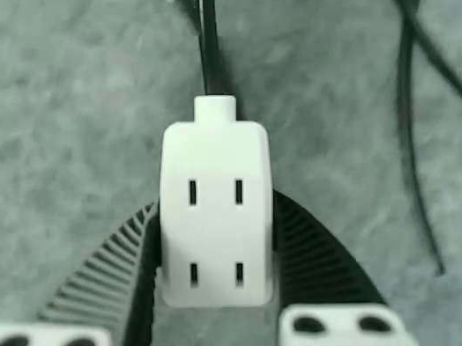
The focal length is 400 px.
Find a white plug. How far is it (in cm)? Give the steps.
Pixel: (215, 185)
Edges: (215, 96), (217, 306)
Size in pixels = √((217 − 215)² + (306 − 96)²) = 210 px
Actual size ≈ 5.2 cm
Depth = focal length × actual size ÷ size in pixels = 400 × 5.2 ÷ 210 = 9.9 cm
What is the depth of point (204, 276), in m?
0.099
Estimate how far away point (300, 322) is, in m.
0.072
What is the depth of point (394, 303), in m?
0.154
